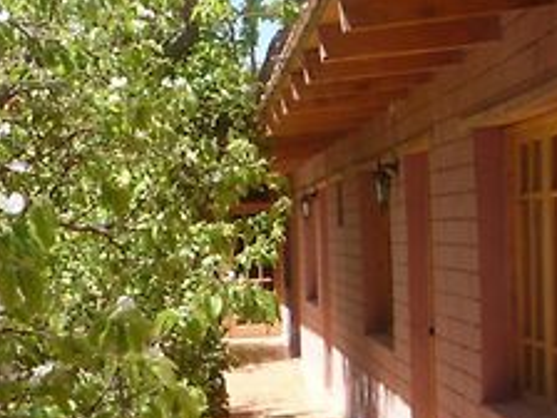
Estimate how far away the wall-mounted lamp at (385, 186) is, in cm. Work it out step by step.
Endpoints: (393, 160), (378, 206)
Physical size ≈ 35.5 cm
Apparent size = √((393 − 378)² + (206 − 160)²) = 48 px
Focal length ≈ 1320 px
Depth = focal length × physical size ÷ apparent size = 1320 × 35.5 ÷ 48 = 976.2 cm
